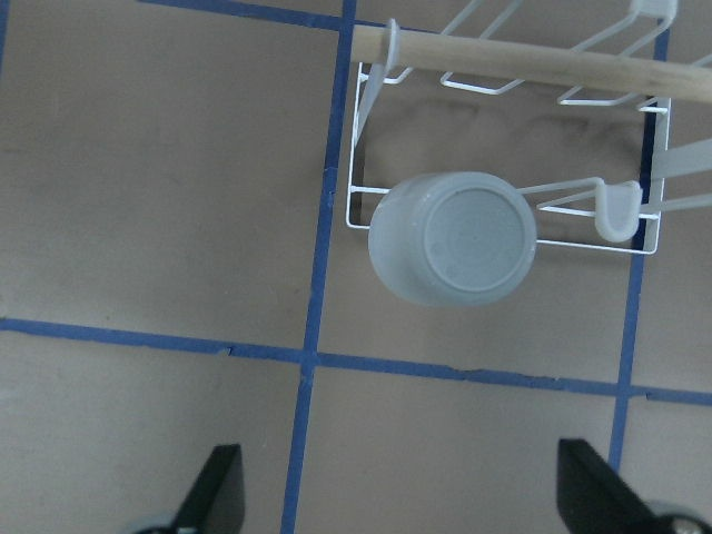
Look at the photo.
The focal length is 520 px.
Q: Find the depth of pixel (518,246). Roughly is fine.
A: 222 mm from the camera.
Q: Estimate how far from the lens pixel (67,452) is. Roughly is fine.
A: I'd estimate 365 mm.
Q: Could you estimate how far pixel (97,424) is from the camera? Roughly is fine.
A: Roughly 366 mm from the viewpoint.
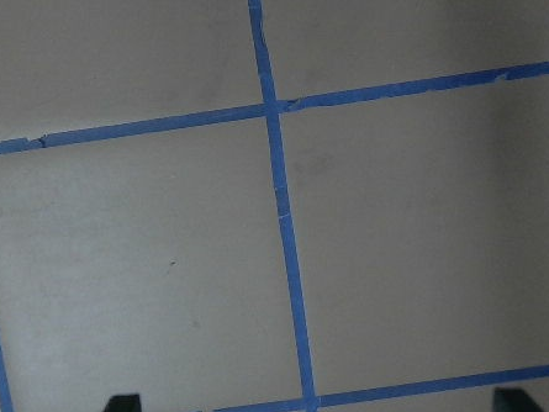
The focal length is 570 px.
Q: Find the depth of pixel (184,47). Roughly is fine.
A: 437 mm from the camera.
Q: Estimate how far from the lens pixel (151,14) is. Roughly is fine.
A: I'd estimate 434 mm.
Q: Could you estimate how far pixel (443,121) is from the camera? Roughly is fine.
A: Roughly 445 mm from the viewpoint.
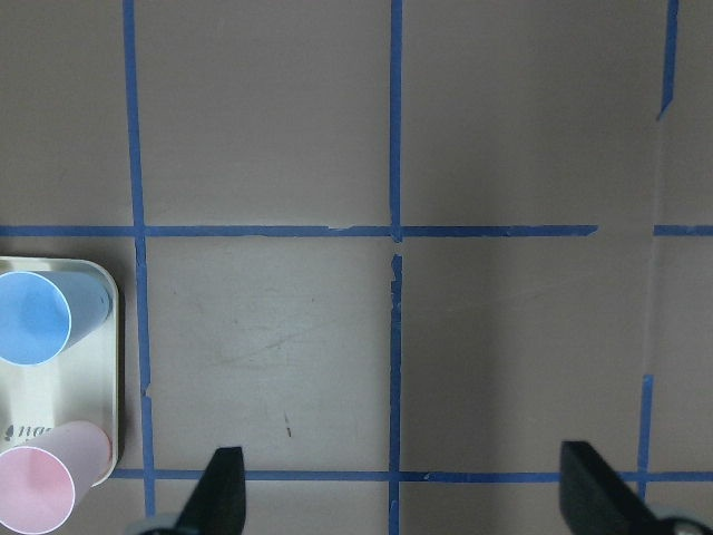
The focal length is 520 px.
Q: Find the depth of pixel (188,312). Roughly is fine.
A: 494 mm from the camera.
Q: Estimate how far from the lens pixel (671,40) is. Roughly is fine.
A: I'd estimate 461 mm.
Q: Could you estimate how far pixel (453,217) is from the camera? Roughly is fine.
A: Roughly 480 mm from the viewpoint.
